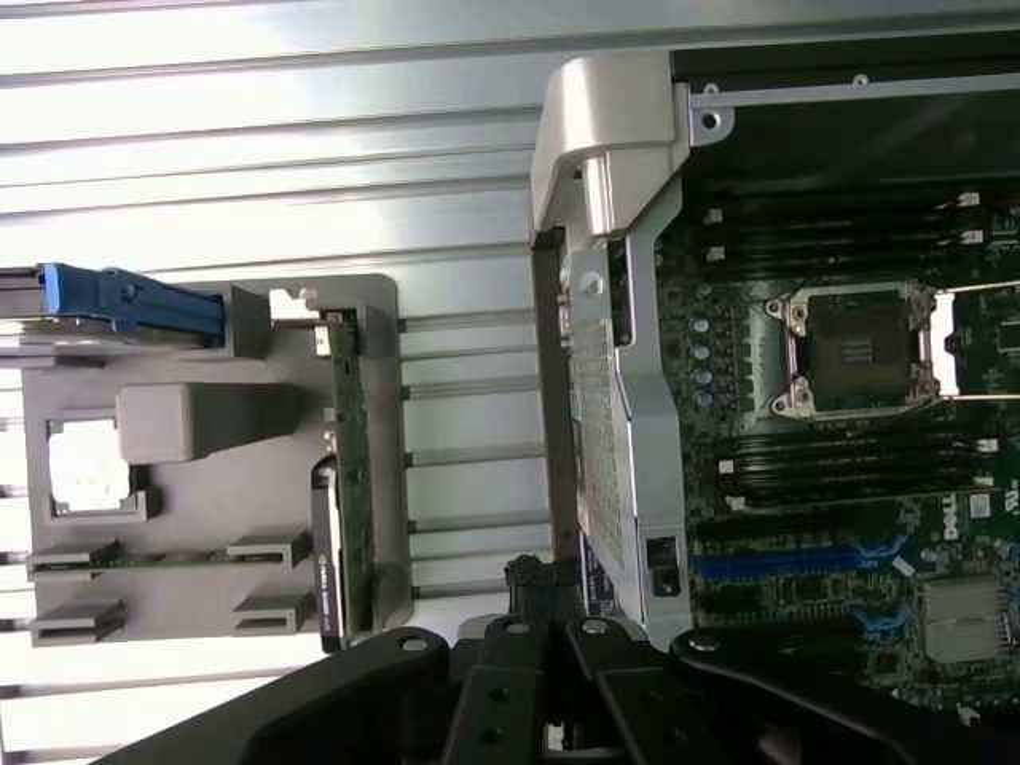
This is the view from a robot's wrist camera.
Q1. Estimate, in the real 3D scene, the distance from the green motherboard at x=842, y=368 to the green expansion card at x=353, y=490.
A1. 27.5 centimetres

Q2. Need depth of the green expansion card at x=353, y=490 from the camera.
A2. 30.6 centimetres

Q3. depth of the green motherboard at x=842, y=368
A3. 35.3 centimetres

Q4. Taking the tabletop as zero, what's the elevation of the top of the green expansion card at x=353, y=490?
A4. 7.8 centimetres

